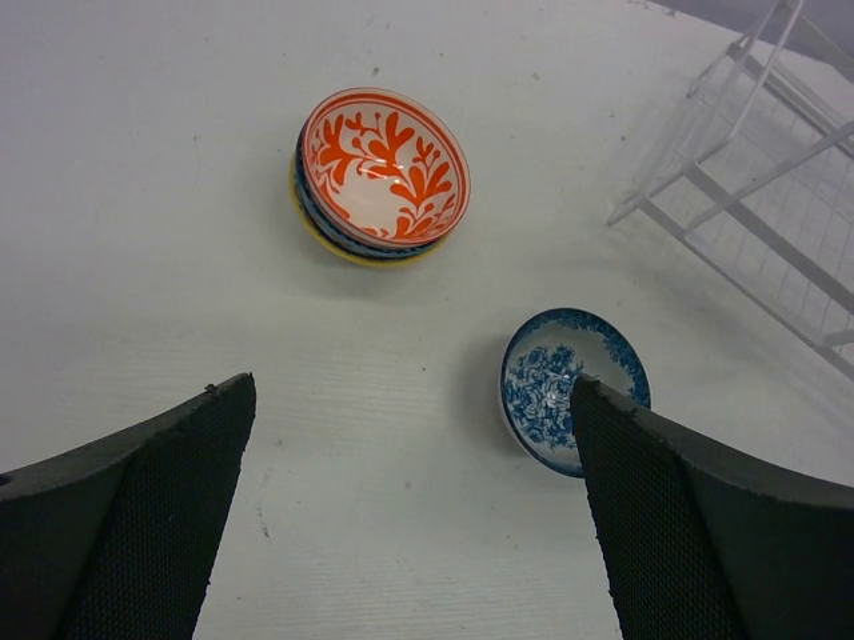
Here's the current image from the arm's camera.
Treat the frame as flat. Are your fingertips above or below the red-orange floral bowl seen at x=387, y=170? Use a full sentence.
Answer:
In the frame, the fingertips are below the red-orange floral bowl seen at x=387, y=170.
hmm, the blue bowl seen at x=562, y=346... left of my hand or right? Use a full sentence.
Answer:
In the photo, the blue bowl seen at x=562, y=346 is found to the right of the gripper.
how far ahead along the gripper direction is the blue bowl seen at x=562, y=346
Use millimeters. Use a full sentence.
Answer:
Along the gripper's pointing direction, the blue bowl seen at x=562, y=346 lies ahead of the fingertips by 175mm.
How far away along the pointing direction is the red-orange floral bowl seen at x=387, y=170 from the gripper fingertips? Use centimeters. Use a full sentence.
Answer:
Along the gripper's pointing direction, the red-orange floral bowl seen at x=387, y=170 lies ahead of the fingertips by 26.2cm.
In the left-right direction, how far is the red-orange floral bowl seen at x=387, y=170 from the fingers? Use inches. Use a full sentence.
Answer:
The side-to-side move that centers the gripper on the red-orange floral bowl seen at x=387, y=170 is 1.0in left.
